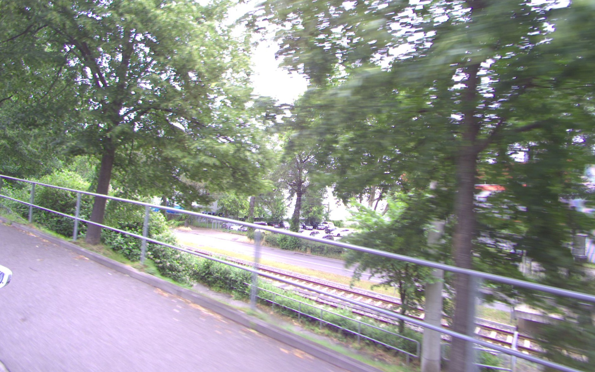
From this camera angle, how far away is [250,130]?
6280 millimetres

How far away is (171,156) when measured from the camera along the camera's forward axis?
5.74m

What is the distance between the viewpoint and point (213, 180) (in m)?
7.61

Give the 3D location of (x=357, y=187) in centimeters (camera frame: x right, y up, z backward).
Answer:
(87, 10, -454)

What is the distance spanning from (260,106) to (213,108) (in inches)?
173

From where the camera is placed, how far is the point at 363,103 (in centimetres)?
218

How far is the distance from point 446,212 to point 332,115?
185 centimetres

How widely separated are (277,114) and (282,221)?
6426 cm

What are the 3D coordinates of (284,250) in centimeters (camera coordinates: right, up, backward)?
(-175, -645, -3627)

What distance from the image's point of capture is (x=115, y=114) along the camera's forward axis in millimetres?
6595

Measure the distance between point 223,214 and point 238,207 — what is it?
10.9 ft

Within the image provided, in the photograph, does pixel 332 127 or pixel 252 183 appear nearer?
pixel 332 127

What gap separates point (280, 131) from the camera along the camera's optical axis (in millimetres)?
3553

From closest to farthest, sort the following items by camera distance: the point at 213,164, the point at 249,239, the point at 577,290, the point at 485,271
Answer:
the point at 577,290, the point at 485,271, the point at 213,164, the point at 249,239

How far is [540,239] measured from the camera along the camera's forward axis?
3.00 metres

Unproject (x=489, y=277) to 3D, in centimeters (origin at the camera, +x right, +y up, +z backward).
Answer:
(263, -111, -423)

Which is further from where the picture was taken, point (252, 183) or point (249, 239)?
point (249, 239)

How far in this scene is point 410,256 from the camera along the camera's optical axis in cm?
407

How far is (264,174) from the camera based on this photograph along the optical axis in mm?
6983

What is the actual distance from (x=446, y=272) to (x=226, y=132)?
7.85 m

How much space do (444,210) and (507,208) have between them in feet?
3.11

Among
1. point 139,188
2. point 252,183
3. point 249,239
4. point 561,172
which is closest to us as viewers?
point 561,172

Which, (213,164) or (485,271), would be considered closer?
(485,271)
